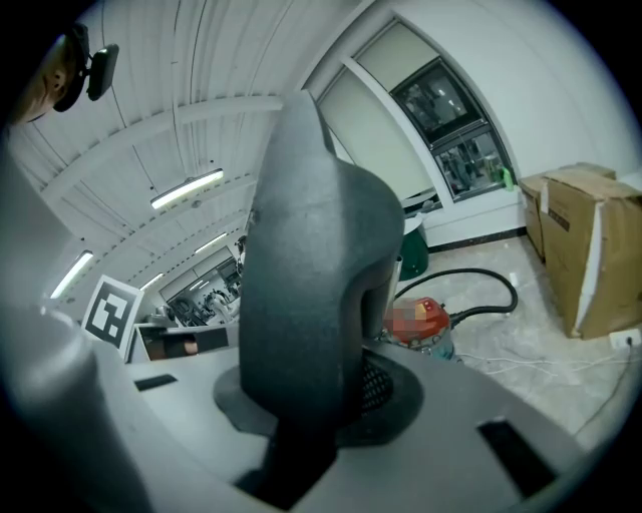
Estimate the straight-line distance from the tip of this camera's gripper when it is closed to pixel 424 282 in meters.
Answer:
1.524

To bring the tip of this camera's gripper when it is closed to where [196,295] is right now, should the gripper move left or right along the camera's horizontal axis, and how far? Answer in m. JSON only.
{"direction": "left", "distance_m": 4.793}

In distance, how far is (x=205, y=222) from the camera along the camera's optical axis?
3424 mm

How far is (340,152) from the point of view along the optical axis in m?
1.741

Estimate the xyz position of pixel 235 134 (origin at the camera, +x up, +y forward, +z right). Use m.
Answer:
(1.809, 1.670, -1.272)

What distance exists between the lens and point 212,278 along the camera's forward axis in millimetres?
5061

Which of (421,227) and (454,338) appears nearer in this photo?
(454,338)

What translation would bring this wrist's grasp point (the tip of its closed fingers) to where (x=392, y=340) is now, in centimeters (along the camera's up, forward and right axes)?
(-31.2, 48.3, 32.0)

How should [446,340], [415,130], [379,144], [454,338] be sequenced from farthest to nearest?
[379,144], [415,130], [454,338], [446,340]

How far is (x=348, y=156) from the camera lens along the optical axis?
5.838 ft

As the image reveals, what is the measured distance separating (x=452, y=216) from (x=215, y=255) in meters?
6.703

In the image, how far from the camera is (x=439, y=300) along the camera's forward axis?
990 millimetres

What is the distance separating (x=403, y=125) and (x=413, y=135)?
14.2cm

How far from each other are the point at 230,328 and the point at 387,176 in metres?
2.046

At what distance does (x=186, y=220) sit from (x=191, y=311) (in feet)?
10.201

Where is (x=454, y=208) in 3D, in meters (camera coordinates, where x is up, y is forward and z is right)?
(0.495, 1.196, 1.333)

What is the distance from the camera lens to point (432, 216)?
1.413 meters

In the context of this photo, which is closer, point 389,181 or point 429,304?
point 429,304

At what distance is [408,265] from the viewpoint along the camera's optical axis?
4.558ft

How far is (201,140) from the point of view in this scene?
1362 mm

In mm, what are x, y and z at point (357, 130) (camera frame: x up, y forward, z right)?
(1570, 1516, 435)

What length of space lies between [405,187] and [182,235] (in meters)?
4.824

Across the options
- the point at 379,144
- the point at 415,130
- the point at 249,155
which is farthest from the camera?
the point at 249,155

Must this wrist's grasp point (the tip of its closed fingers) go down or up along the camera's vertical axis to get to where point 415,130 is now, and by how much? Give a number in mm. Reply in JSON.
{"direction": "up", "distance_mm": 1292}

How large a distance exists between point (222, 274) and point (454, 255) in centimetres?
655.3

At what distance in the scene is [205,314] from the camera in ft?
15.662
